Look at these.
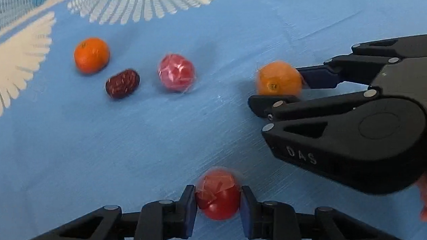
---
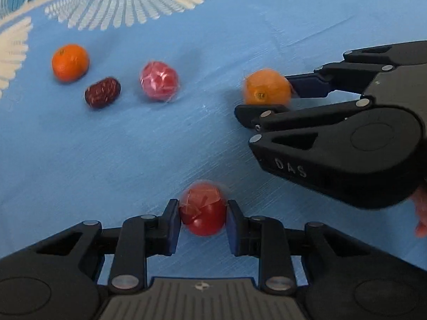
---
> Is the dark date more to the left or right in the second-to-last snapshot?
Left.
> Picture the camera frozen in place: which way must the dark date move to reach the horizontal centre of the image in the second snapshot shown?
Right.
